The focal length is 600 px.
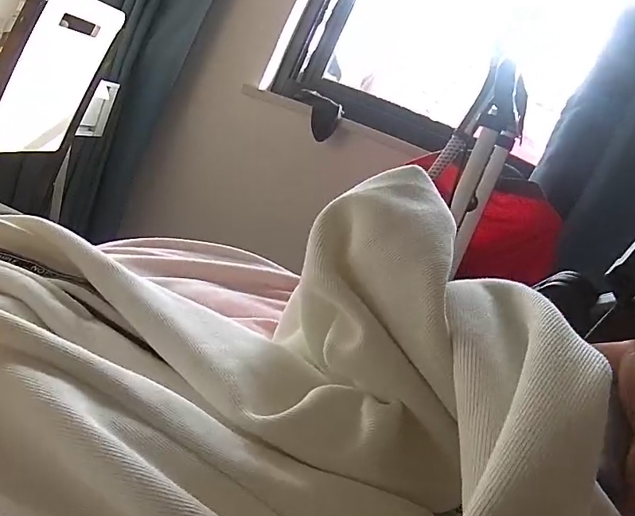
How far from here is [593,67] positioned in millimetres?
1373

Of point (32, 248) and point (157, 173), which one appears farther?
point (157, 173)

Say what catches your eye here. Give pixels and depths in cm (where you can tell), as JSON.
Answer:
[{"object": "pink bed sheet", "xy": [204, 264], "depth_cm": 50.0}, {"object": "cream zip-up garment", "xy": [53, 416]}, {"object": "white-backed chair", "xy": [45, 81], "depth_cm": 108.3}, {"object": "garment steamer pole", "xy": [483, 161], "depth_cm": 101.0}]

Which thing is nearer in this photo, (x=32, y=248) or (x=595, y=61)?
(x=32, y=248)

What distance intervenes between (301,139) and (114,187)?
1.852 ft

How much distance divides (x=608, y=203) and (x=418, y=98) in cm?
63.1

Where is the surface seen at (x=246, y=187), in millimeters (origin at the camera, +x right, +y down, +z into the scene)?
(-200, -203, 1667)

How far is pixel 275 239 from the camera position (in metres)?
1.652

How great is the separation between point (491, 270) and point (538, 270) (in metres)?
0.103

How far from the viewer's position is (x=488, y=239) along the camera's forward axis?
3.994ft

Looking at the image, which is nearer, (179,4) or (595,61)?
(595,61)

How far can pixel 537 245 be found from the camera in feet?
3.950

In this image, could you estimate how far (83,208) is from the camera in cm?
166.8

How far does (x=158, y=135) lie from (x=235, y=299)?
1376mm

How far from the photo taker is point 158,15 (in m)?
1.609

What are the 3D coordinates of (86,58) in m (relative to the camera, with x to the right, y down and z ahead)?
(-0.496, -0.453, 1.171)

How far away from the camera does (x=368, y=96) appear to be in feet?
5.436

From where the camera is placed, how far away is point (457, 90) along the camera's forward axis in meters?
1.670
